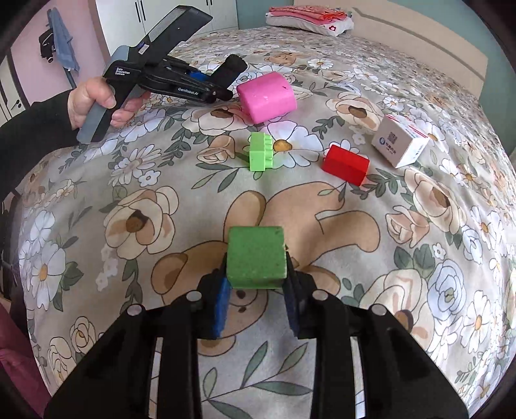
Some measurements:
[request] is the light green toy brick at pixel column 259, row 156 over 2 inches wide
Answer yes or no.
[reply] no
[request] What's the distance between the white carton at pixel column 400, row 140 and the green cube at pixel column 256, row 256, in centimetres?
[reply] The distance separating the white carton at pixel column 400, row 140 and the green cube at pixel column 256, row 256 is roughly 18.6 centimetres.
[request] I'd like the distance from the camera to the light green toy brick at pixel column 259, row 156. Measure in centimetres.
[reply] The light green toy brick at pixel column 259, row 156 has a depth from the camera of 17.0 centimetres.
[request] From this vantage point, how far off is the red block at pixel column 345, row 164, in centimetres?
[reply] The red block at pixel column 345, row 164 sits 16.0 centimetres from the camera.
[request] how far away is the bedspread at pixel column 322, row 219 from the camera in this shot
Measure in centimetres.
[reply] The estimated depth of the bedspread at pixel column 322, row 219 from the camera is 14.5 centimetres.
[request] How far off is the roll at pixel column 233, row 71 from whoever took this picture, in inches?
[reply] From where the picture was taken, the roll at pixel column 233, row 71 is about 8.3 inches away.
